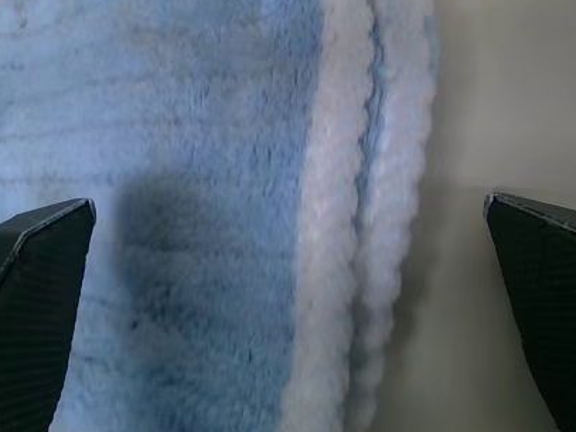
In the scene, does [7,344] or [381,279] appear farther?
[381,279]

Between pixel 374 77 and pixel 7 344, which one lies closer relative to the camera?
pixel 7 344

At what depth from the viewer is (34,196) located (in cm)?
12.6

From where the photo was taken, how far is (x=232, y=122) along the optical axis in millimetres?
105

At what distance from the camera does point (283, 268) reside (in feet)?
0.310

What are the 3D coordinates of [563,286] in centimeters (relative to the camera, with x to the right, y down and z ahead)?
(3.7, 0.9, 7.9)

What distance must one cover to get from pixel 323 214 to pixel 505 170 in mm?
33

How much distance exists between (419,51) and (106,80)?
2.75 inches

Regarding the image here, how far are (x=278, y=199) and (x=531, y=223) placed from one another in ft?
0.129

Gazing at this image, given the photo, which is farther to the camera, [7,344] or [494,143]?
[494,143]

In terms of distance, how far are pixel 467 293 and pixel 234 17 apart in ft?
0.229

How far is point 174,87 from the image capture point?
114 mm

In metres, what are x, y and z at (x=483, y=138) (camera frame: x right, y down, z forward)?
(0.034, -0.014, 0.101)

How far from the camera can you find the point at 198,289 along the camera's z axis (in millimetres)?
100

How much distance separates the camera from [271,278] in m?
0.095

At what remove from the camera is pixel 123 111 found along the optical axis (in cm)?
11.9

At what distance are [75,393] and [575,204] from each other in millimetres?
96

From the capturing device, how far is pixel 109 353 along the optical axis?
0.346 ft

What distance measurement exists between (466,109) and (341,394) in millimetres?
54

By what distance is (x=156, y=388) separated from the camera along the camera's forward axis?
0.324ft

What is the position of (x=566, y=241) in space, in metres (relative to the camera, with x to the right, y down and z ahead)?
(0.037, 0.003, 0.078)
